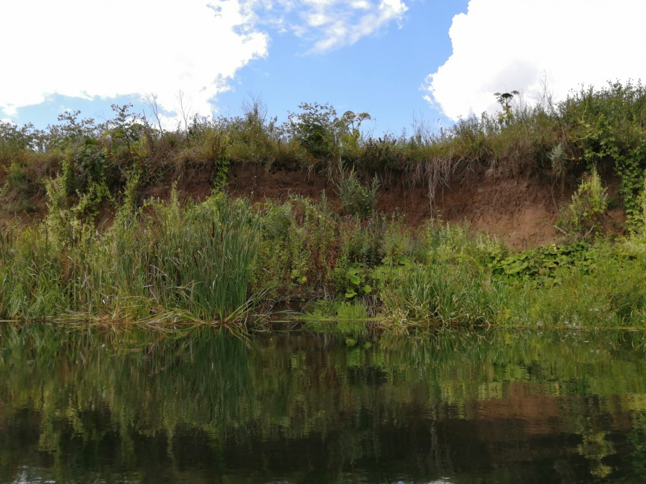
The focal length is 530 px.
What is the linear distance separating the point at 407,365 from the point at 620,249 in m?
7.30

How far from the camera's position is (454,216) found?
46.0 ft

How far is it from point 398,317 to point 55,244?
251 inches

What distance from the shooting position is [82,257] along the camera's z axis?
9.38 meters

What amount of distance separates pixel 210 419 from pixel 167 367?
183 centimetres

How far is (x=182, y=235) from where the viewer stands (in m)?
8.56

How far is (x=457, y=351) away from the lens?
579 centimetres

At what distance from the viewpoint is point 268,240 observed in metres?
10.6

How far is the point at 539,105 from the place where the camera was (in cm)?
1455

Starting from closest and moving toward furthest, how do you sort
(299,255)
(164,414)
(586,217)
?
1. (164,414)
2. (299,255)
3. (586,217)

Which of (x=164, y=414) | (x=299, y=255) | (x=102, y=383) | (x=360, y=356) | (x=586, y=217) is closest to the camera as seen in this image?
(x=164, y=414)

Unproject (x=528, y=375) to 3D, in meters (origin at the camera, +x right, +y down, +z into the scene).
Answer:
(1.70, 1.11, 4.39)

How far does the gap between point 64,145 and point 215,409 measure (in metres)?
14.3

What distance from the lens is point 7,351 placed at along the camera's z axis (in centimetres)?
583

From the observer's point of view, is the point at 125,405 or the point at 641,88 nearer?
the point at 125,405

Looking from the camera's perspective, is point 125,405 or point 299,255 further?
point 299,255

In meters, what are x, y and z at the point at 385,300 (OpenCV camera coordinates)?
(1.03, 0.97, 8.66)

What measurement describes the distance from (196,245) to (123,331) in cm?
171

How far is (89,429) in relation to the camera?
9.47ft

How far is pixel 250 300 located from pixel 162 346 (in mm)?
2627

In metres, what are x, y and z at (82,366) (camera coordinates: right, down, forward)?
(-2.23, 1.16, 4.91)

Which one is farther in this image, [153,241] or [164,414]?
[153,241]

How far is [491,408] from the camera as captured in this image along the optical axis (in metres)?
3.29
